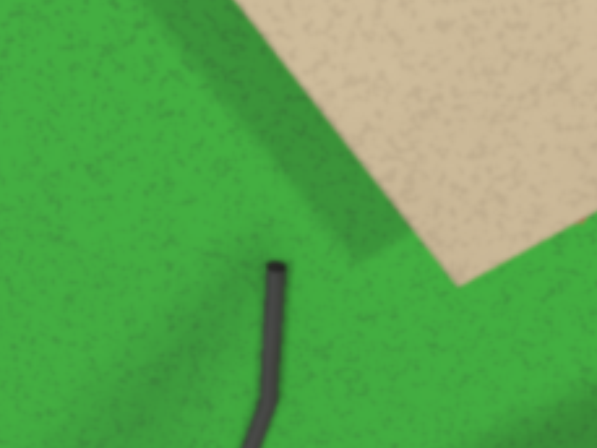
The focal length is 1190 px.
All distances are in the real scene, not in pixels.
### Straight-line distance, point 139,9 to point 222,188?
Around 4.3 cm.

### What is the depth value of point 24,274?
Estimated at 26.6 cm.

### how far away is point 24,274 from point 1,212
1.7 cm or so.

